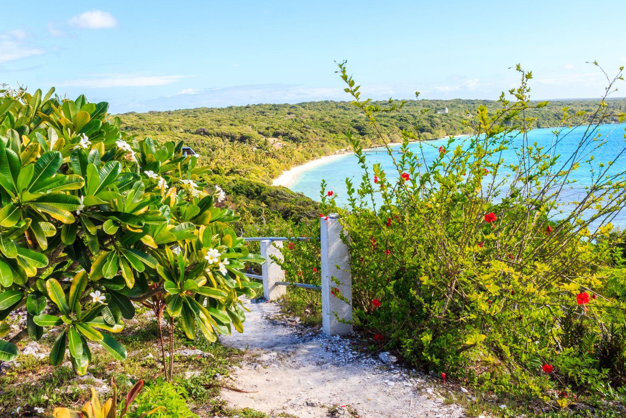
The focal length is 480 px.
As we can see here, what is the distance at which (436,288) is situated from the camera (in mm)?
3789

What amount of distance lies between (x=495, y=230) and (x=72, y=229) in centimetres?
310

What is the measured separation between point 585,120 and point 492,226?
1.12m

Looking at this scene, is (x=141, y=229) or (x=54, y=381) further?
(x=54, y=381)

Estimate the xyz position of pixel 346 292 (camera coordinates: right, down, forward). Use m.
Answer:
(0.31, 0.77, 4.40)

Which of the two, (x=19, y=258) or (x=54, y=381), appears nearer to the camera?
(x=19, y=258)

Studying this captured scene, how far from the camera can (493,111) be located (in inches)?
142

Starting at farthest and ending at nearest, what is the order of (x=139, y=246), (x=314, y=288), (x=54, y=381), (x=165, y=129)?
(x=165, y=129), (x=314, y=288), (x=54, y=381), (x=139, y=246)

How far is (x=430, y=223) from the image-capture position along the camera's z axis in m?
3.86

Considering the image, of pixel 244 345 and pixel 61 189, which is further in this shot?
pixel 244 345

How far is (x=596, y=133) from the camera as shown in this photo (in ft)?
12.0

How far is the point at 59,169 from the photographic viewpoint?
2075mm

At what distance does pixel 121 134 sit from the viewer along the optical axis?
2.96m

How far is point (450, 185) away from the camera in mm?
3669

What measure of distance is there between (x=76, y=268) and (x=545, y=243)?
3298mm

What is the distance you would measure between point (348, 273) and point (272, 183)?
36279 mm

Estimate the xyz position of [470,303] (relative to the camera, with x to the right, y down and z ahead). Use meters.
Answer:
(1.23, 0.73, 3.68)

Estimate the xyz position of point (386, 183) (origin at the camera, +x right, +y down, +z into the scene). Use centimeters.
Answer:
(65, -23, 422)

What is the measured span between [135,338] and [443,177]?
308cm

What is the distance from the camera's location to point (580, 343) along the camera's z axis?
13.6 feet

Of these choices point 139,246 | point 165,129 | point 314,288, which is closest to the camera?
point 139,246

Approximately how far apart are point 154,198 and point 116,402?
110 cm

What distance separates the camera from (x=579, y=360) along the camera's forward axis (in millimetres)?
3594
